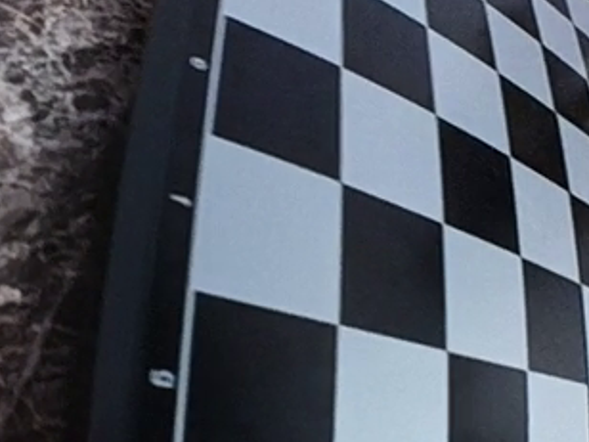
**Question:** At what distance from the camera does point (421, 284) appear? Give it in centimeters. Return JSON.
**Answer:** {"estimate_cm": 15.1}

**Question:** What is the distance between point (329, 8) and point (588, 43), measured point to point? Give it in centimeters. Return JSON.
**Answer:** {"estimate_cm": 15.9}

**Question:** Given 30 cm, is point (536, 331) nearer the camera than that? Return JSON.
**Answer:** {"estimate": true}

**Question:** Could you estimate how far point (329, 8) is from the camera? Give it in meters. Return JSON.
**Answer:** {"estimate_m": 0.168}

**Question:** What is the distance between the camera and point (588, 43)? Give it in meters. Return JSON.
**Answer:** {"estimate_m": 0.268}

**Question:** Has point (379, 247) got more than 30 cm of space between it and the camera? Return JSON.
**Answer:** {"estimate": false}

